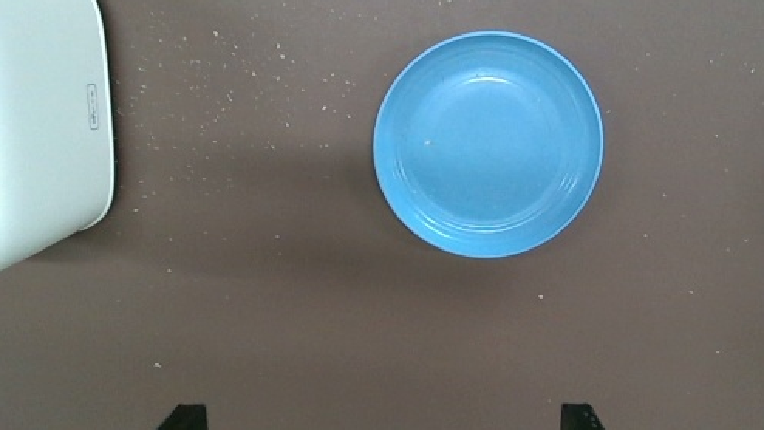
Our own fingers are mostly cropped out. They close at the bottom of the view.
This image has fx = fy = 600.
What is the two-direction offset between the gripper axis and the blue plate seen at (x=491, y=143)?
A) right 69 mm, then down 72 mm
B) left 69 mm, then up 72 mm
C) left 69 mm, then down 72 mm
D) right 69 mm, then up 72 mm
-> D
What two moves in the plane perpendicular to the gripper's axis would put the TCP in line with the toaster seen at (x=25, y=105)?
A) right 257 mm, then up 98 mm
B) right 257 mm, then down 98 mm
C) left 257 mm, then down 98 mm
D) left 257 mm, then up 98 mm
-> D
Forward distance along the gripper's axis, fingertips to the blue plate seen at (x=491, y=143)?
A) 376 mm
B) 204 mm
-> A
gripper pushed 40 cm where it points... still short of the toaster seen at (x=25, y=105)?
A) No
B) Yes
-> A
